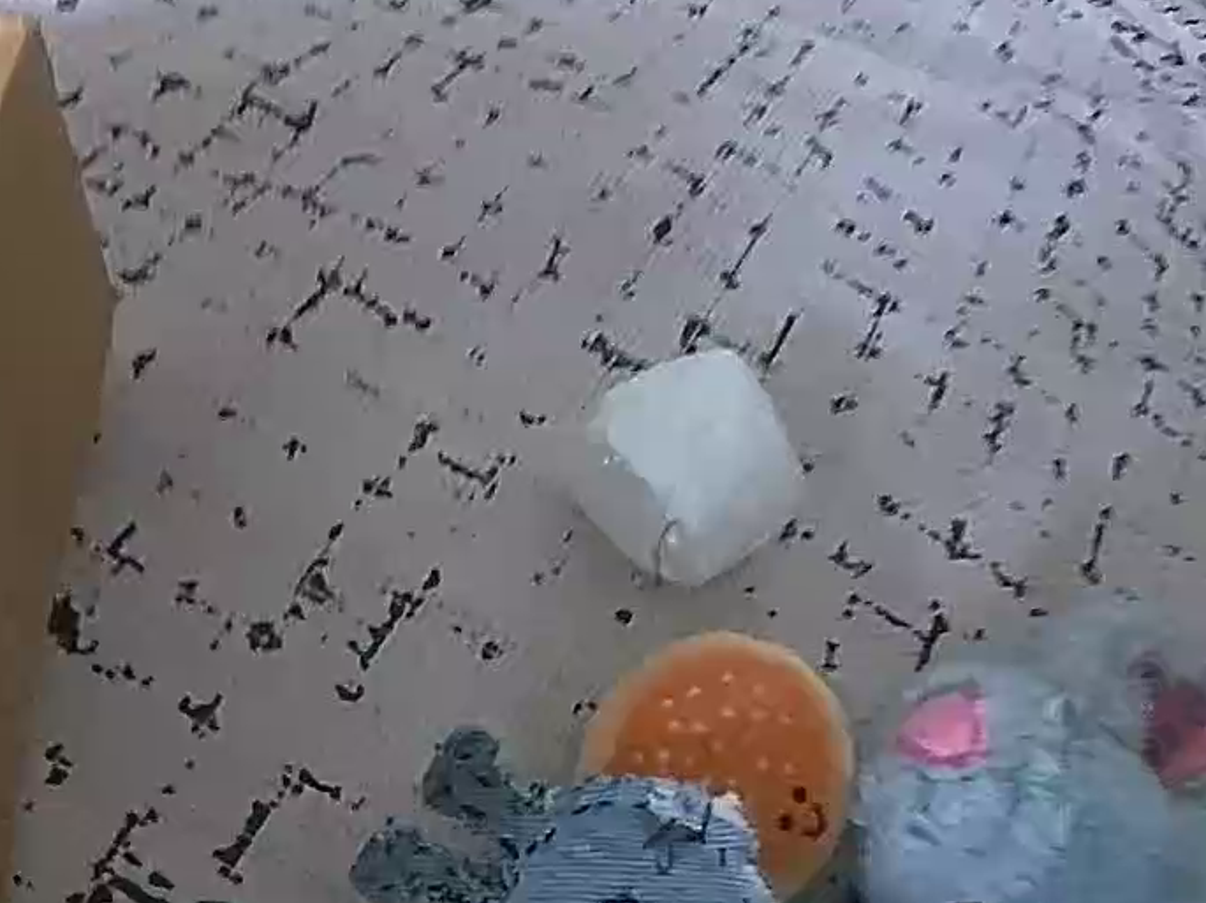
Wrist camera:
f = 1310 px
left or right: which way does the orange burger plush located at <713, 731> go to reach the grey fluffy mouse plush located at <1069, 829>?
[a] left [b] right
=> [b]
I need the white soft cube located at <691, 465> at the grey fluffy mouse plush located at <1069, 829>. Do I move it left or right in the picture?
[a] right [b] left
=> [a]
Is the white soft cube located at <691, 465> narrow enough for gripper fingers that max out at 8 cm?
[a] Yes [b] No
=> [a]
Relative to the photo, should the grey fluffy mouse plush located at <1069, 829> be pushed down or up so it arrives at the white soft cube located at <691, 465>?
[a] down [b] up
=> [b]
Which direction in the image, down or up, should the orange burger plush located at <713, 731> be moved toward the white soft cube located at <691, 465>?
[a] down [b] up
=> [b]
